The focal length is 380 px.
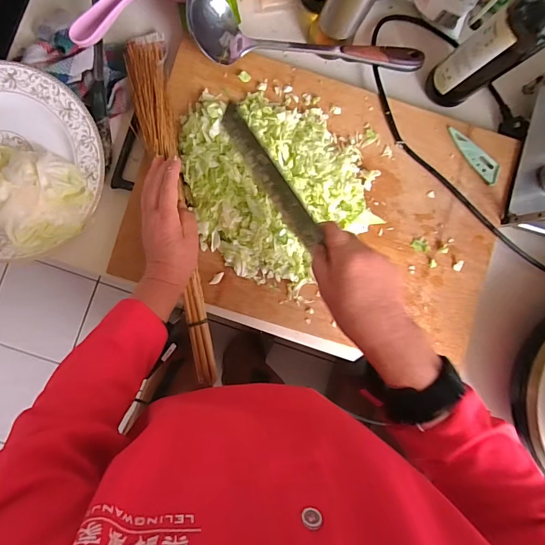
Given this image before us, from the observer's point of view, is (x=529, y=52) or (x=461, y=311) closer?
(x=529, y=52)

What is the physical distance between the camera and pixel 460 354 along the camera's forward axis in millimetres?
553

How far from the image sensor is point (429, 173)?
1.787ft

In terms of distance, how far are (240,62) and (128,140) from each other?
0.607ft

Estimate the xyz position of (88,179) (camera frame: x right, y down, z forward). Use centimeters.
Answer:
(-24.2, -12.3, 46.9)

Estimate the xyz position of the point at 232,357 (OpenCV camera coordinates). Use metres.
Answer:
(-0.137, 0.262, 1.210)

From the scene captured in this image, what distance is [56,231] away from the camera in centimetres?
44.5

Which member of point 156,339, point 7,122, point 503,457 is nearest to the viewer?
point 503,457

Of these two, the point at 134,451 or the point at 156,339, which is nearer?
the point at 134,451

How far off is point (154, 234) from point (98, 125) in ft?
0.60

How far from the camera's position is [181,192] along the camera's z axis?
48.1cm

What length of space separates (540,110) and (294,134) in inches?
13.59

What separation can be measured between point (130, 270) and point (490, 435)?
0.41 metres

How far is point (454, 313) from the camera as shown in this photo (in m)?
0.55

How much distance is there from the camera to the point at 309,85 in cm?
52.3

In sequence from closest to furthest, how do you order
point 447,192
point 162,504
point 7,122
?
point 162,504, point 7,122, point 447,192

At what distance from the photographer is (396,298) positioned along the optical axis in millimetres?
367

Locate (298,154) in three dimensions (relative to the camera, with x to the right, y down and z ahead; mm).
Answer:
(29, -154, 493)

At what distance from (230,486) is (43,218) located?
0.36 metres

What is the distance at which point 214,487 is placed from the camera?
0.24 metres

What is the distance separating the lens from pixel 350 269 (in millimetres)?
357

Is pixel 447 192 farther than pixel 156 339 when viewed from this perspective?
Yes

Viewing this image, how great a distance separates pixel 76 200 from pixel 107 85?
17.3 cm
